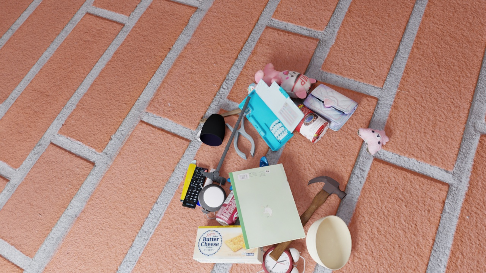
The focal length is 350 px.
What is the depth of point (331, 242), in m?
0.985
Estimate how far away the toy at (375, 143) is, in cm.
116.2
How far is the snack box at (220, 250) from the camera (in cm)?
106.2
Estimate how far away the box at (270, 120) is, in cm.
122.0
